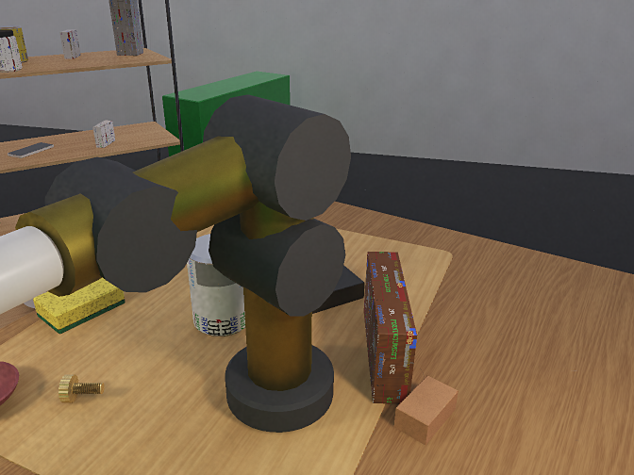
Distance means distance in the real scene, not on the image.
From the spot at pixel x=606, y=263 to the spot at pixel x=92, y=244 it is 244.0 centimeters.
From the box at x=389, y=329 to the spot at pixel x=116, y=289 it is 37.9 centimeters.
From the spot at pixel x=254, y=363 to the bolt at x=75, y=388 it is 19.3 centimeters.
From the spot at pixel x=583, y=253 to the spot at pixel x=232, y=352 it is 222.6 centimeters.
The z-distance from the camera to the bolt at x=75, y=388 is 56.4 centimeters.
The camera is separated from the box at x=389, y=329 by 54.1 centimeters.
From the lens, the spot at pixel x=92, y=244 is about 38.8 centimeters away.
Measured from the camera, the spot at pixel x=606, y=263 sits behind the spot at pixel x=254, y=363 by 184.7 centimeters.
